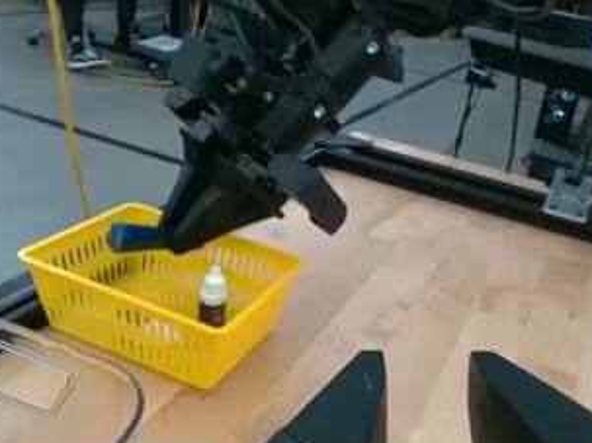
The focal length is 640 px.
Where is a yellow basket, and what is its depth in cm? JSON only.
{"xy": [116, 295], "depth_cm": 37.7}
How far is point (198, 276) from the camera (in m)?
0.480
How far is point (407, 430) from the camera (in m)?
0.397
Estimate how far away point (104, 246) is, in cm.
46.4
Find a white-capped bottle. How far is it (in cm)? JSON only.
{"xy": [211, 307], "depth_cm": 42.6}
